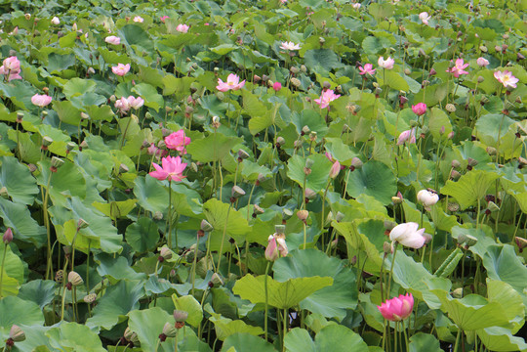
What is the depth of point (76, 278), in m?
6.565
